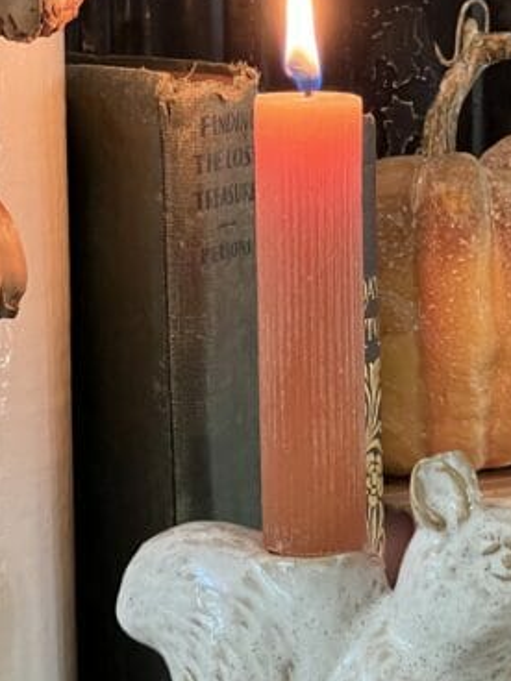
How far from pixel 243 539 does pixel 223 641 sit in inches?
1.0

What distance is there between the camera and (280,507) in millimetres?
543

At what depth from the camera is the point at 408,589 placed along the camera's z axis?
518mm

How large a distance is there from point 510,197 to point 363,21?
127 millimetres

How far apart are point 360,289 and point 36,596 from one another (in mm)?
122

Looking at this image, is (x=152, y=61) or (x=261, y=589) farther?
(x=152, y=61)

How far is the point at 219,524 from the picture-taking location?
1.85ft

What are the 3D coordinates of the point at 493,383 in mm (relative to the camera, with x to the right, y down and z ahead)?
(83, 15, 755)

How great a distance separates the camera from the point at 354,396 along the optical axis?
1.78 ft

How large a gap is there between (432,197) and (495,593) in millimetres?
268

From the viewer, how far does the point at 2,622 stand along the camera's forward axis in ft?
1.86

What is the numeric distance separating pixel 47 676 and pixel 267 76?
329 mm

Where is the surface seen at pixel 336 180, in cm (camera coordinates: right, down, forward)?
(2, -4, 53)

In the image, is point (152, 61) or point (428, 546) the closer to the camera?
point (428, 546)

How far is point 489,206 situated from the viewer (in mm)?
755

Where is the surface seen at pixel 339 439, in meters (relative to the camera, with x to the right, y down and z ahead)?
(0.02, 0.02, 0.54)

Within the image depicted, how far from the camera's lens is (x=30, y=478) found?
57cm

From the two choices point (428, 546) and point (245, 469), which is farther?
point (245, 469)

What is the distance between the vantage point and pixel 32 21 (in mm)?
507

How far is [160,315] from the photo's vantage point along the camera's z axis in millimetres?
592

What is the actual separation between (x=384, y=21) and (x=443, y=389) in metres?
0.18
